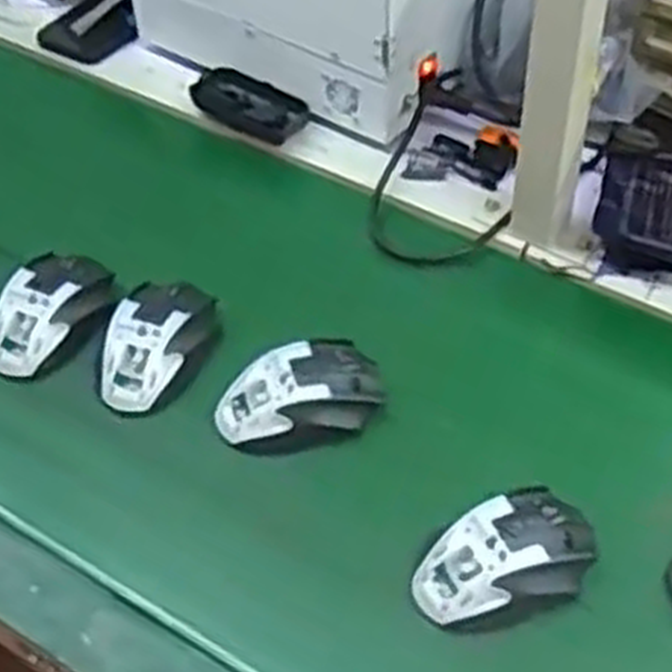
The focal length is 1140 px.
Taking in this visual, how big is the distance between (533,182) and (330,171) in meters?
0.188

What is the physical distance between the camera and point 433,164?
98.0cm

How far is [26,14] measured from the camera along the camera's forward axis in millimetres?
1164

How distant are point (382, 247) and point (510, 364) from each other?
150 millimetres

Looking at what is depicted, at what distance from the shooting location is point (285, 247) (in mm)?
970

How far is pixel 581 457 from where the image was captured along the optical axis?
2.744ft

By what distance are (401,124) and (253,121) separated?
13.2cm

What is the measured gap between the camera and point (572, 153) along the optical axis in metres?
0.849

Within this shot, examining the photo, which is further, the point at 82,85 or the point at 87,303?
the point at 82,85

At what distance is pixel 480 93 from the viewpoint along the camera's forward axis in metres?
1.027

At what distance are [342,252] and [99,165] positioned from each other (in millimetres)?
274

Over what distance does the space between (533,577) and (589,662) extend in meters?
0.144

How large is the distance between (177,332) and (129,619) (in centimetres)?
22.0

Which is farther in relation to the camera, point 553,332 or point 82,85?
point 82,85

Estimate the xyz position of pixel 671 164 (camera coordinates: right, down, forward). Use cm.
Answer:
(27.4, -14.1, 92.6)

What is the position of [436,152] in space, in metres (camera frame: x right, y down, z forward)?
(0.088, -0.161, 0.992)

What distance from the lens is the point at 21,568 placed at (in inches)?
28.94

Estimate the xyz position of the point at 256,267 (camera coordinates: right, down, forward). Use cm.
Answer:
(-6.8, -5.9, 97.1)

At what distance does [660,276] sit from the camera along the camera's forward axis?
88.1cm

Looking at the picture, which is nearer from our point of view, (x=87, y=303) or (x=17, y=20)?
(x=87, y=303)

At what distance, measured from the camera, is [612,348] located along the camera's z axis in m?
0.867
